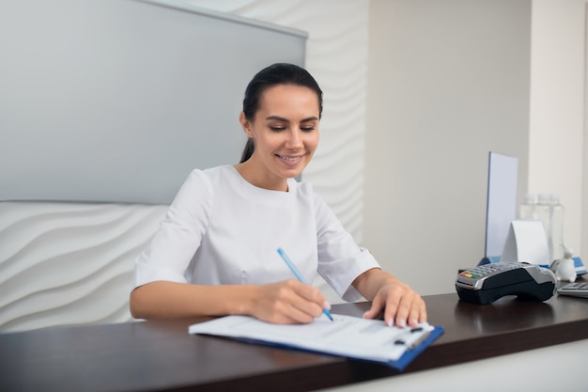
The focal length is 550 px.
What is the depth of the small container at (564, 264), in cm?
202.5
